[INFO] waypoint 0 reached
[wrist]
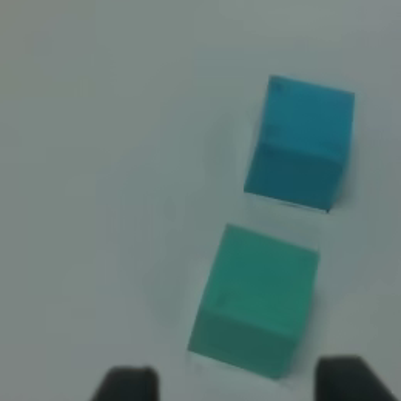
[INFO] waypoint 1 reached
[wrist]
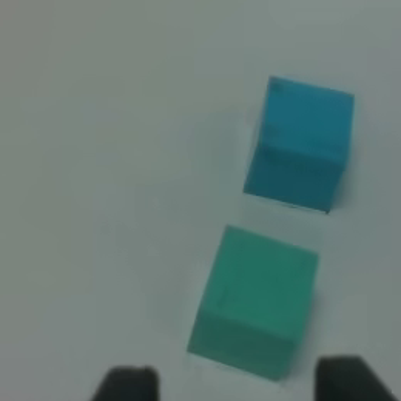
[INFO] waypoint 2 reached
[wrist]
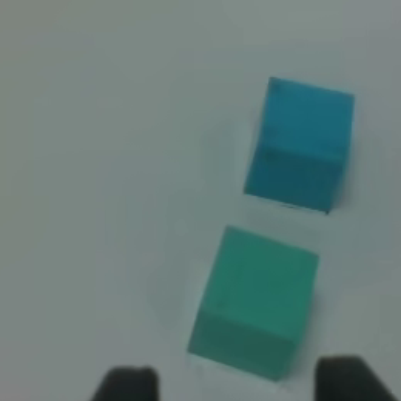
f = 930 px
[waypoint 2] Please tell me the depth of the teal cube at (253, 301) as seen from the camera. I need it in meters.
About 0.358 m
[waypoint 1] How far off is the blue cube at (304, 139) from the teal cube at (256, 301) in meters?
About 0.084 m
